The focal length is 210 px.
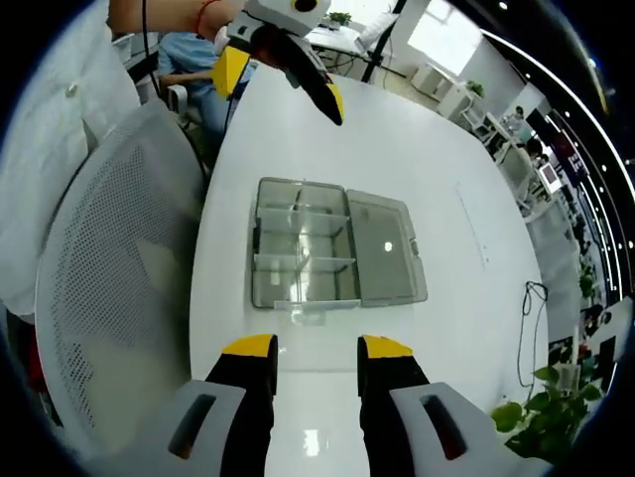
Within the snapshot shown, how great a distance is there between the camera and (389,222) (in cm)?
30.4

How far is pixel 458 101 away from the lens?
2322mm

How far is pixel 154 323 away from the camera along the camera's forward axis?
6.44 inches

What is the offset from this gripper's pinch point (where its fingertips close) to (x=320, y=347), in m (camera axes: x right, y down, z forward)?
(-0.001, 0.062, 0.104)

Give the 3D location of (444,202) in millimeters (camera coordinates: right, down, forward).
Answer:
(288, -94, 416)

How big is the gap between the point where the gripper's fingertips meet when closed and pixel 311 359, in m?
0.121

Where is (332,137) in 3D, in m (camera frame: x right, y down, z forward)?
(0.030, -0.218, 0.395)

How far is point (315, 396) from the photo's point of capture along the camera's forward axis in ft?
0.660

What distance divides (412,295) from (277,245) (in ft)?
0.637

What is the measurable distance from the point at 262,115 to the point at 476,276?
1.874ft

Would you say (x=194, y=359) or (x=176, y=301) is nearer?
(x=194, y=359)

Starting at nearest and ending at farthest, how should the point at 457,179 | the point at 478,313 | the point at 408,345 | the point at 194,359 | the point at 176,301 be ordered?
1. the point at 194,359
2. the point at 176,301
3. the point at 408,345
4. the point at 478,313
5. the point at 457,179

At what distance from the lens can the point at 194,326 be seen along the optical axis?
0.650ft

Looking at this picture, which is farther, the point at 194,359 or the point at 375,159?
the point at 375,159

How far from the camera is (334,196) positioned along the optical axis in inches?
11.24

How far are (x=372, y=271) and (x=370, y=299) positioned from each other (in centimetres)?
3.8

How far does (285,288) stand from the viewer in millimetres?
247

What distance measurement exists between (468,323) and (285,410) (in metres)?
0.344

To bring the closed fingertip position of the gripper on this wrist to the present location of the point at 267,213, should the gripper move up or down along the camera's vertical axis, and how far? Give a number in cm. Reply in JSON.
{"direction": "up", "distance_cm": 9.5}

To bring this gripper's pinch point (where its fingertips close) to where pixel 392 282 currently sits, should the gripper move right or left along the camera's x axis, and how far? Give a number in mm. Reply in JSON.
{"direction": "right", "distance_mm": 94}

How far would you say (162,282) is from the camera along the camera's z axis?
19.0cm

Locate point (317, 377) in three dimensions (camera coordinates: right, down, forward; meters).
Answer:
(-0.002, 0.158, 0.212)

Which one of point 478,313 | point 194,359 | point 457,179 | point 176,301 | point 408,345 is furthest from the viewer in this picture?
point 457,179

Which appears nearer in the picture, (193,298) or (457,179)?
(193,298)

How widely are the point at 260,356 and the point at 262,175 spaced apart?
282 millimetres

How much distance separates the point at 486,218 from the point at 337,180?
0.474m

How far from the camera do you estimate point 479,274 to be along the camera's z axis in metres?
0.360
